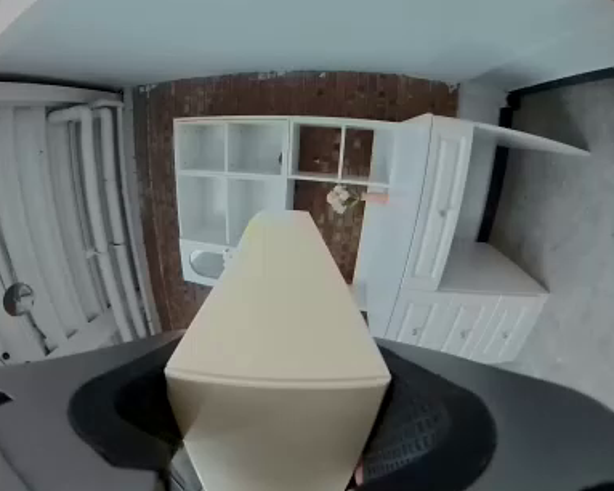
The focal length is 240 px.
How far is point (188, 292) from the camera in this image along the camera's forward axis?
194.1 centimetres

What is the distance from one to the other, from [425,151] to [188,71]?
4.588ft

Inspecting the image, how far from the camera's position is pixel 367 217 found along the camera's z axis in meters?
1.409

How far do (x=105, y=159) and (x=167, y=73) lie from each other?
720mm

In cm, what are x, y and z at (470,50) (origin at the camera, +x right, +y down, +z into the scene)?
(68.0, -74.4, 70.5)

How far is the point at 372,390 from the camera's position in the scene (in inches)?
2.54

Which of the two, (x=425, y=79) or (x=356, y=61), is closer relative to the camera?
(x=356, y=61)

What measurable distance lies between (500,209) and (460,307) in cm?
79.0

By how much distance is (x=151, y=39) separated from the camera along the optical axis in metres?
0.671

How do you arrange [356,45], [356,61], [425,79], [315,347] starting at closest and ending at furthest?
[315,347]
[356,45]
[356,61]
[425,79]

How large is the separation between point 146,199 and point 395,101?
6.230 ft

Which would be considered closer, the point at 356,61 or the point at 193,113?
the point at 356,61

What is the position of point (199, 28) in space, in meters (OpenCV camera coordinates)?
(-0.387, -0.820, 0.651)

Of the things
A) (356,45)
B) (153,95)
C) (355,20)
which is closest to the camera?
(355,20)

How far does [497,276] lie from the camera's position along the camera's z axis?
3.269 ft

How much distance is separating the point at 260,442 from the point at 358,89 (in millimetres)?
1529

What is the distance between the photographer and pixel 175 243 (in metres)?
1.764

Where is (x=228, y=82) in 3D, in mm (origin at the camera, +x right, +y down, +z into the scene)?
(-476, -1021, 1272)

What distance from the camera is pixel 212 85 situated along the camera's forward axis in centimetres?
128.7

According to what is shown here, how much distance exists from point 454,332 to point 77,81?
99.78 inches

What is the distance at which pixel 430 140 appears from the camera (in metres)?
0.691

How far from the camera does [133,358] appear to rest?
0.055 meters

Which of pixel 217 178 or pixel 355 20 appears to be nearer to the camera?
pixel 355 20
